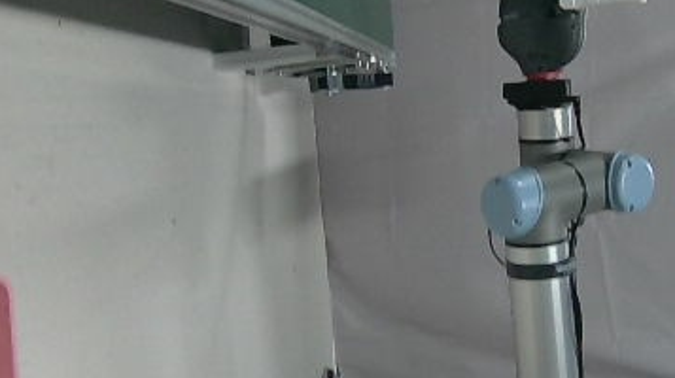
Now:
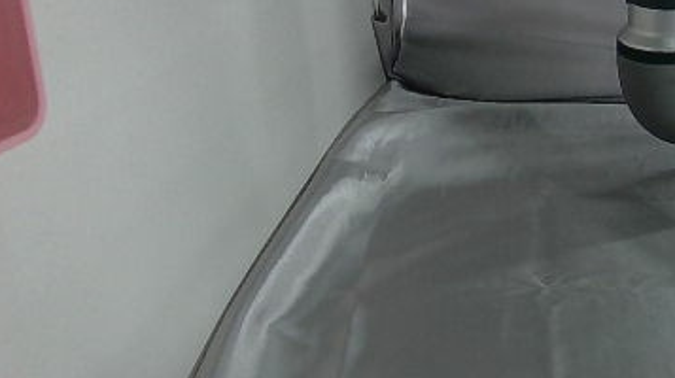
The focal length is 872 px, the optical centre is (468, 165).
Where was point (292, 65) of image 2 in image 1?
out of view
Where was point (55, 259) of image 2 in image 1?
out of view
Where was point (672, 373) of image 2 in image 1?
out of view
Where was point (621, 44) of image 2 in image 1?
out of view
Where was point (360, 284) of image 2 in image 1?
out of view
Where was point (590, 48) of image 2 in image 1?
out of view
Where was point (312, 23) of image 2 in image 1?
out of view
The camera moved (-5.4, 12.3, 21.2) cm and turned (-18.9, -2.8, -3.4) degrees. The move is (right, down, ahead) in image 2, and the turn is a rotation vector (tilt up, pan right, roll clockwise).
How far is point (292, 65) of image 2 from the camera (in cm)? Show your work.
Same point in image 1: out of view, so can't triangulate
Depth ~ 91.5 cm
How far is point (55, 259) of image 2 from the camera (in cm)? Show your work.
Same point in image 1: out of view, so can't triangulate
Depth ~ 51.9 cm
